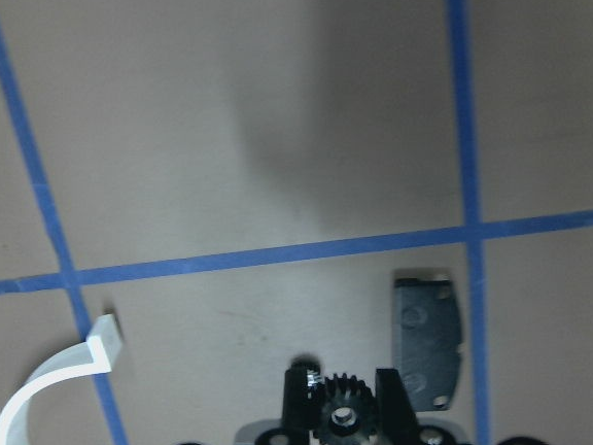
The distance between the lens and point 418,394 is 29.9 centimetres.
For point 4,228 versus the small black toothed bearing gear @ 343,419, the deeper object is point 4,228.
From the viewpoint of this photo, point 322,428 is 11.8 centimetres away.
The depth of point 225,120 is 26.1 centimetres.
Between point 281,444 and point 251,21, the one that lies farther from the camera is point 251,21.
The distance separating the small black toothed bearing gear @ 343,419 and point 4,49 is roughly 25.1 centimetres.
